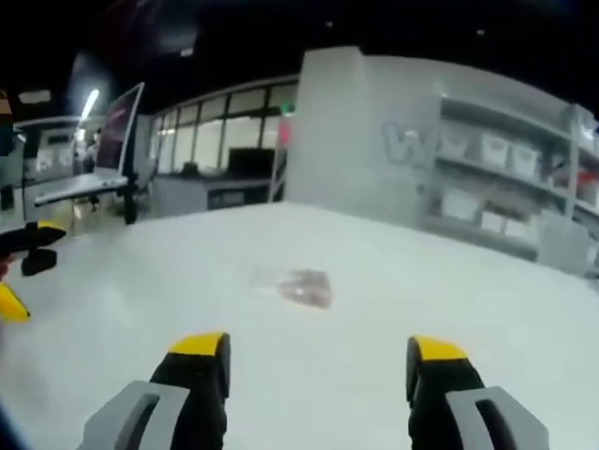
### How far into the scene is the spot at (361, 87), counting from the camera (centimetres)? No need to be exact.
I'd estimate 222 centimetres.

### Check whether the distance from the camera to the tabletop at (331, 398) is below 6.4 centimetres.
No

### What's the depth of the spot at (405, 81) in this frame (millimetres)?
1960 millimetres, roughly.

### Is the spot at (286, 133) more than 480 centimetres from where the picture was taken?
No

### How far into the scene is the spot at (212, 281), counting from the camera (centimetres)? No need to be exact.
Its depth is about 34 centimetres.

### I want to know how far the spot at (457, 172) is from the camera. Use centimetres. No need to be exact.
Maybe 174 centimetres.

